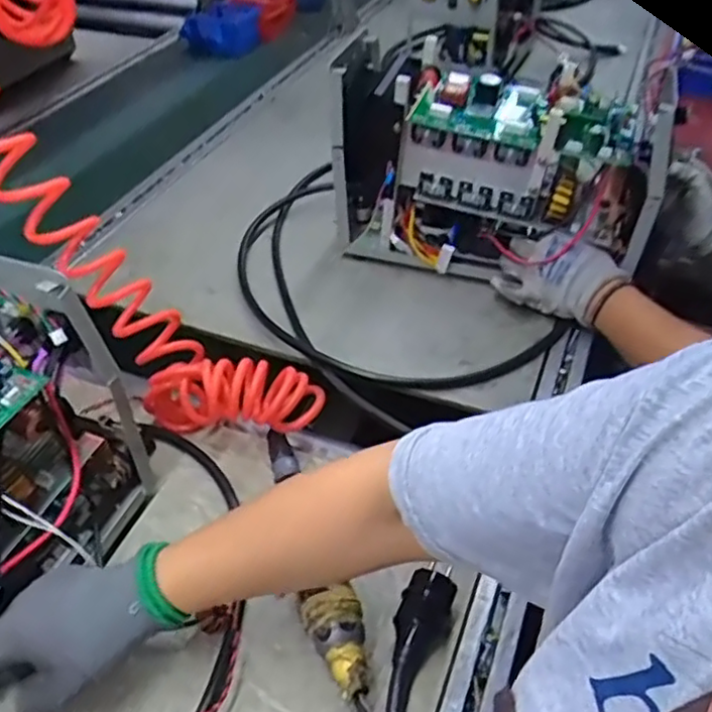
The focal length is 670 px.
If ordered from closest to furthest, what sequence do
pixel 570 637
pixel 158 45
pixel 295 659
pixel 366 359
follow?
pixel 570 637, pixel 295 659, pixel 366 359, pixel 158 45

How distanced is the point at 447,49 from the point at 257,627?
1026 millimetres

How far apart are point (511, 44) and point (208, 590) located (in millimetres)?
1118

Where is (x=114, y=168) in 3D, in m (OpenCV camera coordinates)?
(-0.463, -0.359, 1.287)

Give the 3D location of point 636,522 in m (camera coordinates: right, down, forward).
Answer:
(0.112, 0.067, 0.268)

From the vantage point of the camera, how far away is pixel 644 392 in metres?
0.274

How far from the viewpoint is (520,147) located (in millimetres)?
682

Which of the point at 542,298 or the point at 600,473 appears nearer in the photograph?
the point at 600,473

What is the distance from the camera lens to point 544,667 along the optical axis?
30.7 centimetres

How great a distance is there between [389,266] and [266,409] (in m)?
0.294

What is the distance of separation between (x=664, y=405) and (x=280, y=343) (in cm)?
51.1

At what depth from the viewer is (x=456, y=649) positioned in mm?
511

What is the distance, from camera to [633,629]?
0.256 meters

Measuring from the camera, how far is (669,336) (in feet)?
2.392

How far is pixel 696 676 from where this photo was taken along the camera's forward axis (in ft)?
0.762

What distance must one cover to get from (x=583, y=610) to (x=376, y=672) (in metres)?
0.261

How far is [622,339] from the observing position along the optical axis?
0.744 metres

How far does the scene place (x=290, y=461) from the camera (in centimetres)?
60.3

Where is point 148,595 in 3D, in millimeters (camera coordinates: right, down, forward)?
(-133, 154, 432)

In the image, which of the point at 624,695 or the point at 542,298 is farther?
the point at 542,298

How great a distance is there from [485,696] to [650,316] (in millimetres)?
424

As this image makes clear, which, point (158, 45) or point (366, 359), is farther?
point (158, 45)

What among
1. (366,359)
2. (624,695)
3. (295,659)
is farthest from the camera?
(366,359)
